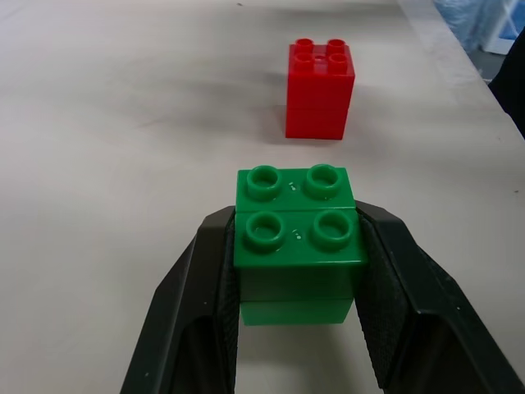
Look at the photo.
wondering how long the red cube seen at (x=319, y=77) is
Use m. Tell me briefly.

The physical length of the red cube seen at (x=319, y=77) comes to roughly 0.051m.

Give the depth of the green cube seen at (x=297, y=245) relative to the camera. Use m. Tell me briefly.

Looking through the camera, the green cube seen at (x=297, y=245) is about 0.077m away.

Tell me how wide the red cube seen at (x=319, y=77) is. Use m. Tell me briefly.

The width across the red cube seen at (x=319, y=77) works out to 0.032m.

